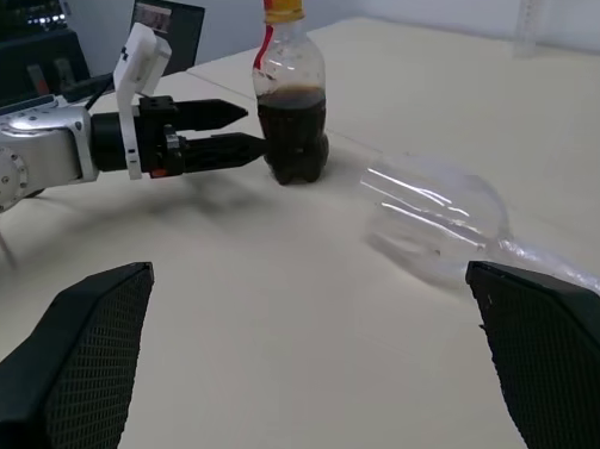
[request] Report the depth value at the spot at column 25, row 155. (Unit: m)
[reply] around 0.326m
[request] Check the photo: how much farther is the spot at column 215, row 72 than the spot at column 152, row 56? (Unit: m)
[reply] around 0.384m
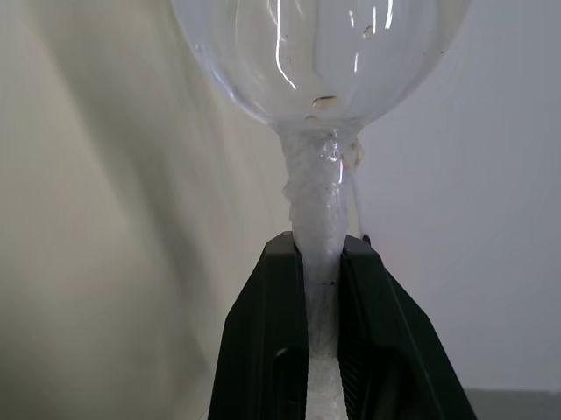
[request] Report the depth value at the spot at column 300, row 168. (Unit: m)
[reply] around 0.077m
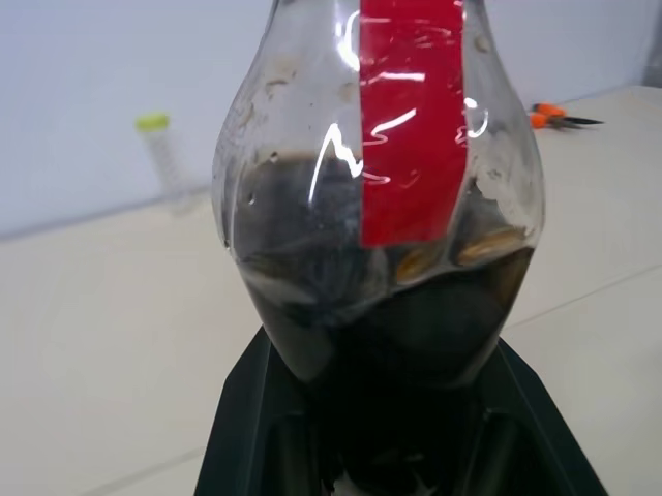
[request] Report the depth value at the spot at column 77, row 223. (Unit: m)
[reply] around 0.471m
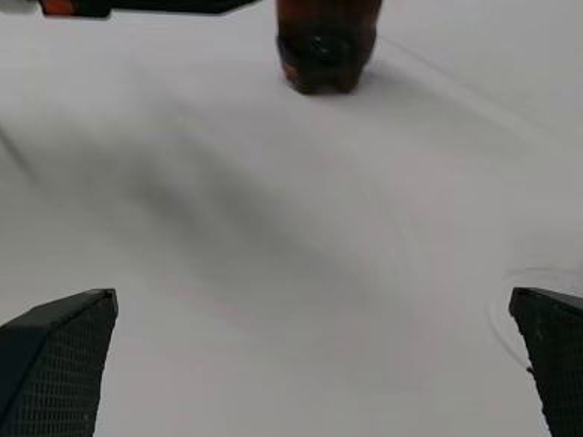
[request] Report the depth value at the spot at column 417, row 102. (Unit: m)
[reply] around 0.404m
